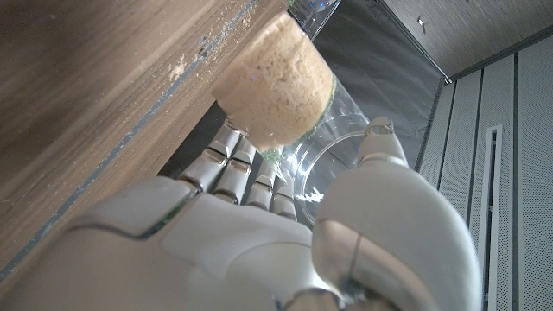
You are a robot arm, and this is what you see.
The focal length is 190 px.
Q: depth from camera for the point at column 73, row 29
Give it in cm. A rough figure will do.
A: ~11 cm
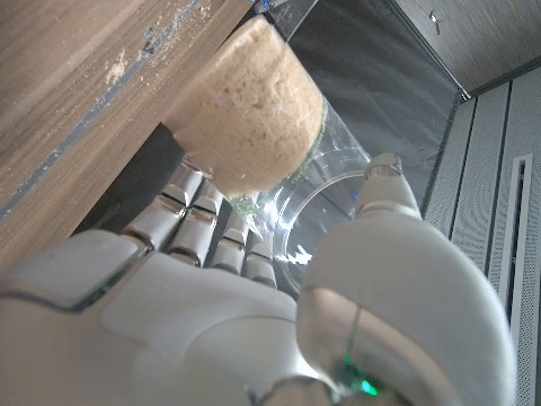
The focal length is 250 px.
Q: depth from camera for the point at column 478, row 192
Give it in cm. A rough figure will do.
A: ~167 cm
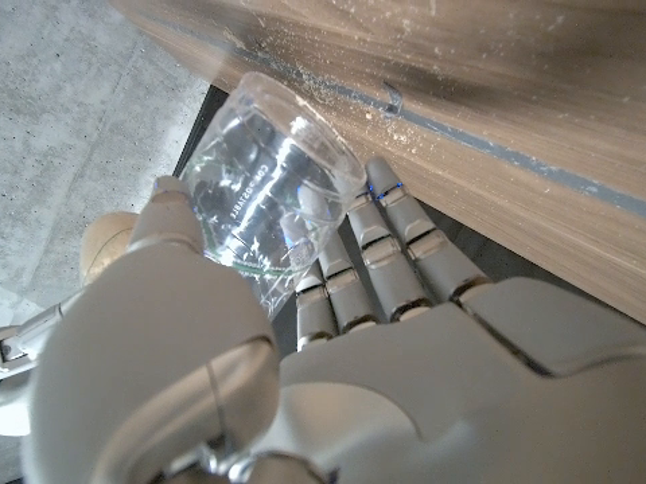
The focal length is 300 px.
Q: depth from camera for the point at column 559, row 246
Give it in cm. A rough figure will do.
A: ~29 cm
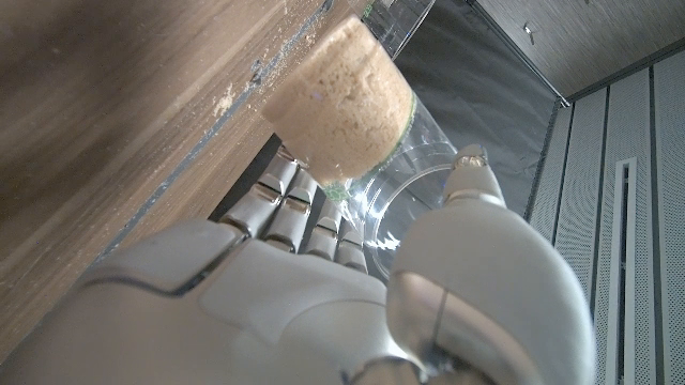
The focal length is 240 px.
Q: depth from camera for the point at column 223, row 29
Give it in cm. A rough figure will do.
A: ~17 cm
